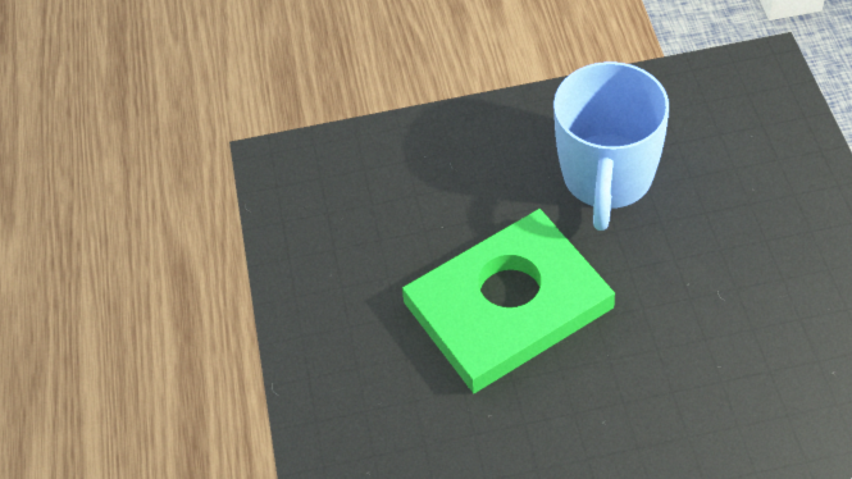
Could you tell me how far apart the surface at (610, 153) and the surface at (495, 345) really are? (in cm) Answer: About 15cm.
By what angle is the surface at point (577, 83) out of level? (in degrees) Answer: About 89°.
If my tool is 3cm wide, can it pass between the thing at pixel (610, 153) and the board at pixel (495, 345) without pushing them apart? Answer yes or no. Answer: No.
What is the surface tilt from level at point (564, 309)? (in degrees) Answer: About 0°.
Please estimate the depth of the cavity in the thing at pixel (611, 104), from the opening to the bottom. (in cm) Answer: About 7cm.
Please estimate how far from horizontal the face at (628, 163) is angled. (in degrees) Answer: About 88°.
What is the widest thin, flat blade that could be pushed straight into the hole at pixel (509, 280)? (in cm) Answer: About 4cm.
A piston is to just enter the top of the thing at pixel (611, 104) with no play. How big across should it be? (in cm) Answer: About 7cm.
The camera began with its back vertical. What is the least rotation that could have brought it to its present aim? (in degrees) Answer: About 55°.
